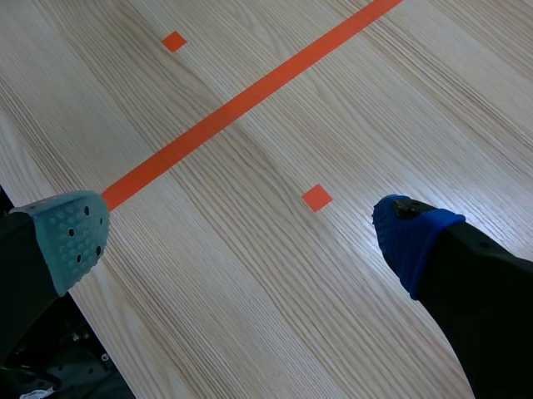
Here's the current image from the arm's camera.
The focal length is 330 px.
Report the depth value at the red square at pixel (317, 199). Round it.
29 centimetres
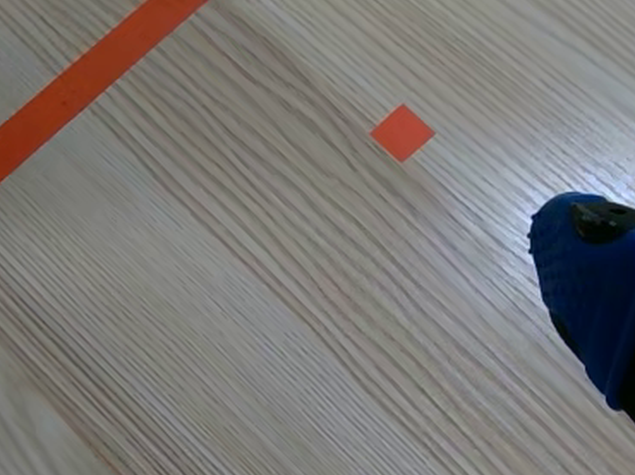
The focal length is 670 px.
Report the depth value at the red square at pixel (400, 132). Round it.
28 centimetres
